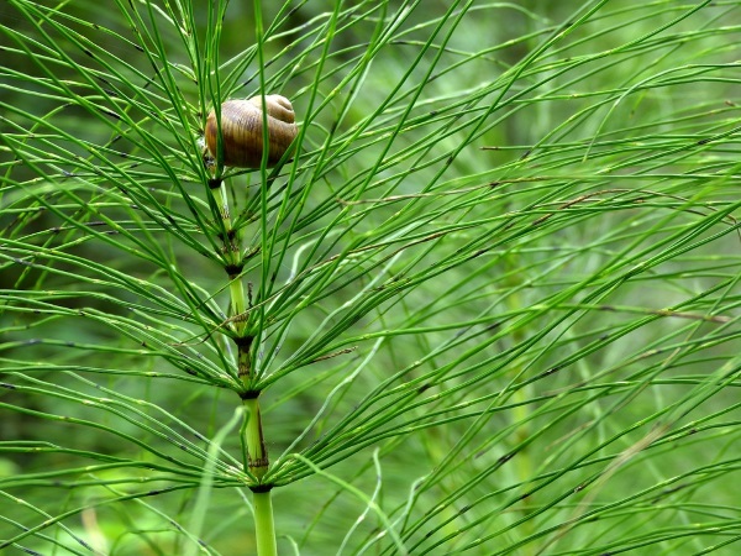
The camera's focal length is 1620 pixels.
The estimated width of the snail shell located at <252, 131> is 38 mm.
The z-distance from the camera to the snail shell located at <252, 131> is 674 mm.
